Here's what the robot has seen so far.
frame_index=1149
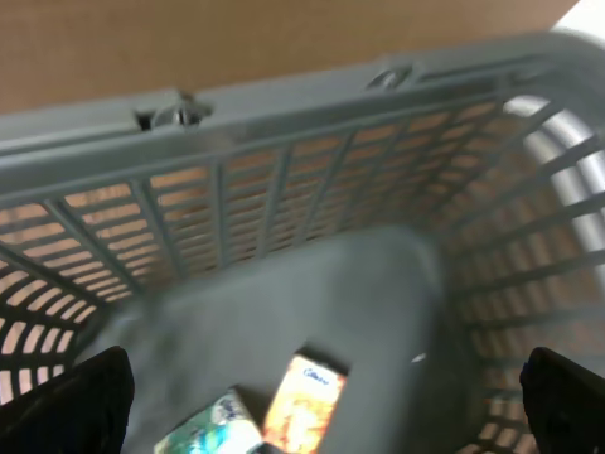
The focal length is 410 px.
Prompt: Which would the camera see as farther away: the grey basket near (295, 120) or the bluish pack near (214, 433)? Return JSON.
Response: {"answer": "bluish pack"}

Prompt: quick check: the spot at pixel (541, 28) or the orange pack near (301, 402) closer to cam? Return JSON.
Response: {"answer": "orange pack near (301, 402)"}

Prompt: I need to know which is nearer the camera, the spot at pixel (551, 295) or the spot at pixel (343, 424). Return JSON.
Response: {"answer": "spot at pixel (551, 295)"}

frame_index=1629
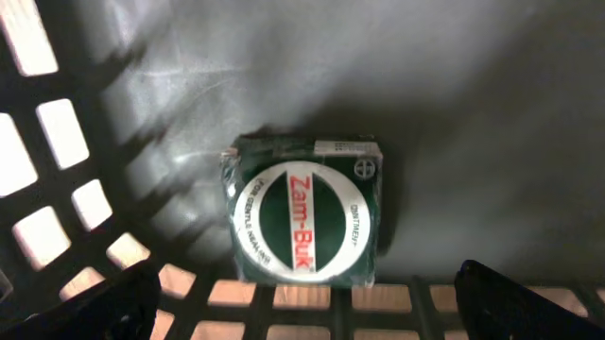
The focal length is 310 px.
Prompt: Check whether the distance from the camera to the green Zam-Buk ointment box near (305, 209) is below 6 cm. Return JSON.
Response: {"answer": false}

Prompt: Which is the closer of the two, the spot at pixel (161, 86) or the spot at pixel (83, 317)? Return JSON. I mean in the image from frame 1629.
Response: {"answer": "spot at pixel (83, 317)"}

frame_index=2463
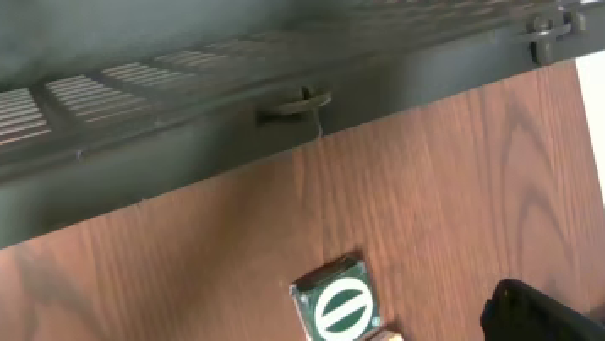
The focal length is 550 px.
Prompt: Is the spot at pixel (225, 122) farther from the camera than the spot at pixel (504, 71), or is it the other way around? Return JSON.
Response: {"answer": "spot at pixel (504, 71)"}

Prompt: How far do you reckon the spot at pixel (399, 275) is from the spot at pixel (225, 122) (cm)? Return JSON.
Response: {"answer_cm": 42.2}

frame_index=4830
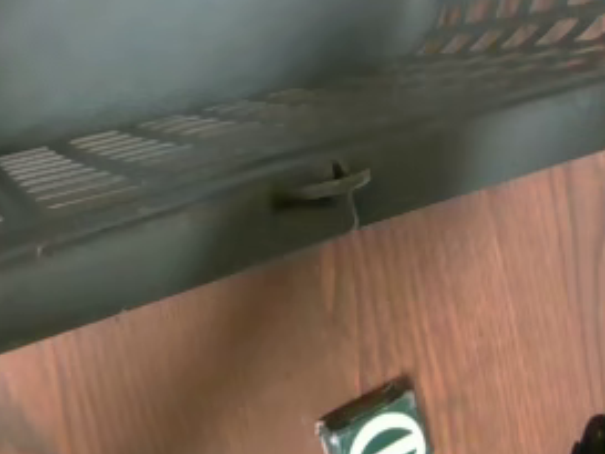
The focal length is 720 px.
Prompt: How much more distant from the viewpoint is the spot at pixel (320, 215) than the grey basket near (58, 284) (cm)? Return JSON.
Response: {"answer_cm": 2.5}

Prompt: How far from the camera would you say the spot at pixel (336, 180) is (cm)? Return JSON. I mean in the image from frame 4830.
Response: {"answer_cm": 16.2}

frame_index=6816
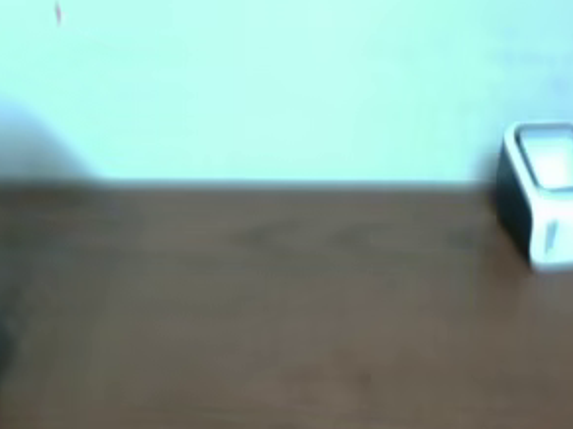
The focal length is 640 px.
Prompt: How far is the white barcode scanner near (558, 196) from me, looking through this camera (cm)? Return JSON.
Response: {"answer_cm": 52.7}

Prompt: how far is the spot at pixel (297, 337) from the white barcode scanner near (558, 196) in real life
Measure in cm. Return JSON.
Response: {"answer_cm": 25.5}

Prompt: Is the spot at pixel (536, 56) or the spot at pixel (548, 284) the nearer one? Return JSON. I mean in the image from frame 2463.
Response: {"answer": "spot at pixel (536, 56)"}

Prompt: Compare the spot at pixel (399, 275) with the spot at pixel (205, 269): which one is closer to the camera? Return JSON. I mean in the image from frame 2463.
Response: {"answer": "spot at pixel (205, 269)"}

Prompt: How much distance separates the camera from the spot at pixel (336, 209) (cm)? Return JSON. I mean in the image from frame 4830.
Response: {"answer_cm": 16.5}

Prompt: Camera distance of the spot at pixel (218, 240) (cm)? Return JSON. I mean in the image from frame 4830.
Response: {"answer_cm": 15.4}

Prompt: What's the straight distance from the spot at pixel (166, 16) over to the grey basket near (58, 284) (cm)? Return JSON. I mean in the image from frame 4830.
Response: {"answer_cm": 28.4}

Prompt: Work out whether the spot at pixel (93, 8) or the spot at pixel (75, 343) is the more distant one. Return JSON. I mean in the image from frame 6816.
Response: {"answer": "spot at pixel (93, 8)"}

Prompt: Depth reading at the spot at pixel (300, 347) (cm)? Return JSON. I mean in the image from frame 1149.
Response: {"answer_cm": 38.8}

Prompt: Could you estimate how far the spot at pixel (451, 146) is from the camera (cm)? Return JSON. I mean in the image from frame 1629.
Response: {"answer_cm": 13.3}

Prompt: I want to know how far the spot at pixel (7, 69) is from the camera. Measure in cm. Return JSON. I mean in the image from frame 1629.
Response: {"answer_cm": 9.9}

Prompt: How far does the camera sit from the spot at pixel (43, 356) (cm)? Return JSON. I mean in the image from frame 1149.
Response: {"answer_cm": 30.8}

